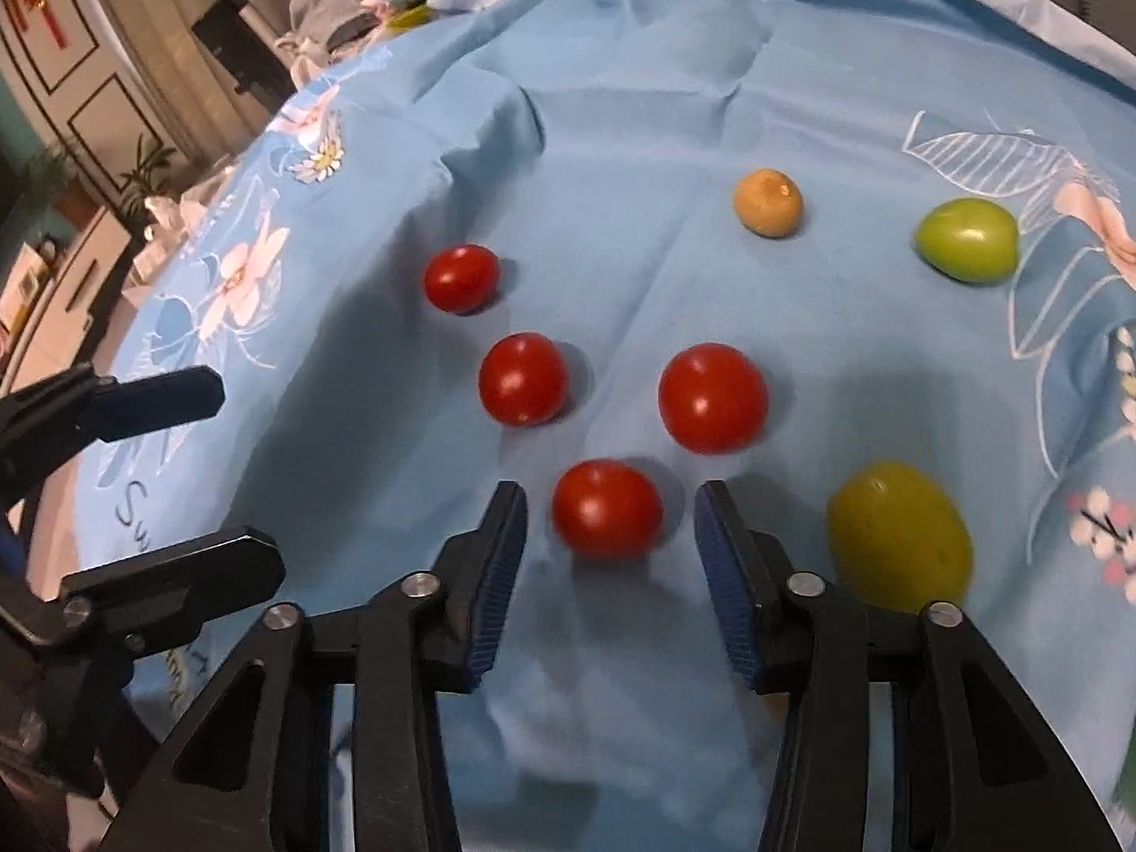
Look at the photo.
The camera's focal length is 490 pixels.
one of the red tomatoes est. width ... 3.1 centimeters
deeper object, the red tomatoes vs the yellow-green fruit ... the red tomatoes
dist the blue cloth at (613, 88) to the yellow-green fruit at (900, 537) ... 21.9 centimeters
